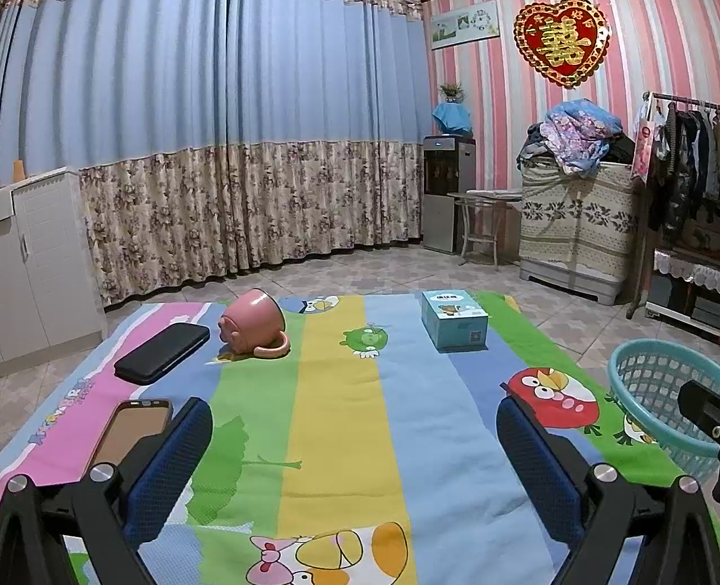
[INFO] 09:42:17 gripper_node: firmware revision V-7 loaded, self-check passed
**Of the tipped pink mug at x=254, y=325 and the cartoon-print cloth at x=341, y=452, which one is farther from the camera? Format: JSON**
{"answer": "tipped pink mug"}

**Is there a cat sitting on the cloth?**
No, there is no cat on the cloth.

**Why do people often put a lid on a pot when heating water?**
A lid traps heat so the water boils faster.

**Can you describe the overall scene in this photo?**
Two dark gripper ends reach over a bright striped cloth with cartoon characters, where a few small items are laid out. Behind it is a home interior with long curtains, a tiled floor and a pink striped wall. Clothes hang on a rack to the right, and a red and gold heart decorates the wall.

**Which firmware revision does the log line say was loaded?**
V-7

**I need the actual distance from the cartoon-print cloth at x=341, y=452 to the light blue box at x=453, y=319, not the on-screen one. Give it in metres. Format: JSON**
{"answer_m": 0.23}

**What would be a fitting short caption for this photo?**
Household items on a colorful cartoon cloth

